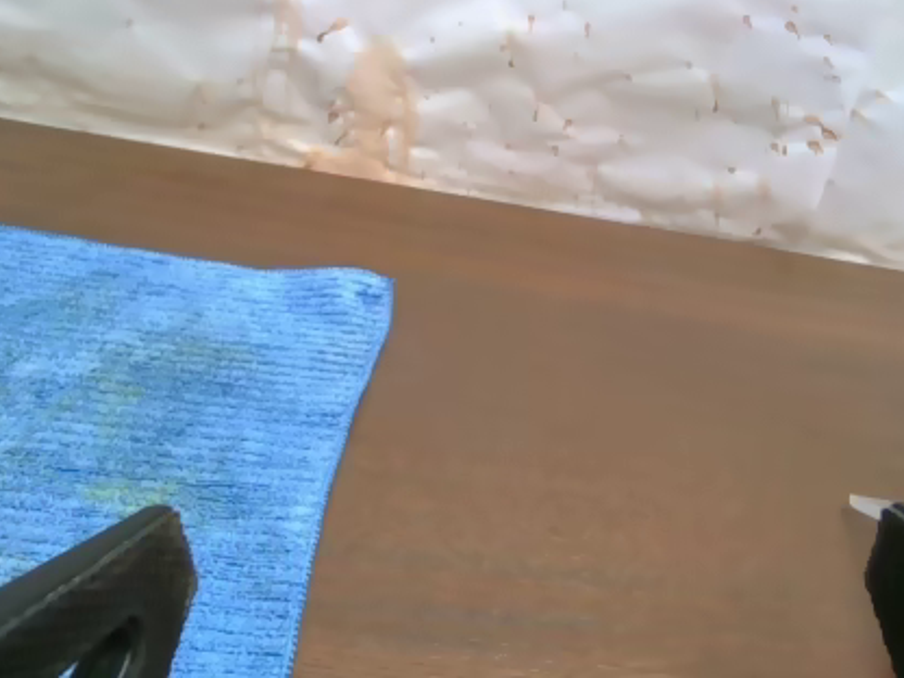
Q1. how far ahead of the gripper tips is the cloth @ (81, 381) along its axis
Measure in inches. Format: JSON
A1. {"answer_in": 7.7}

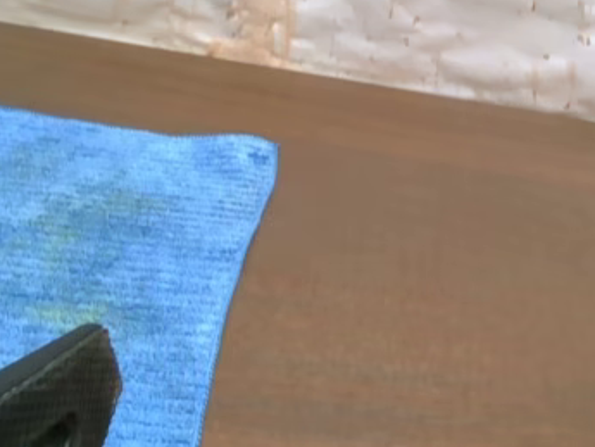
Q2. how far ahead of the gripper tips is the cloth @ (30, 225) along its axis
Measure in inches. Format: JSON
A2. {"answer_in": 7.7}

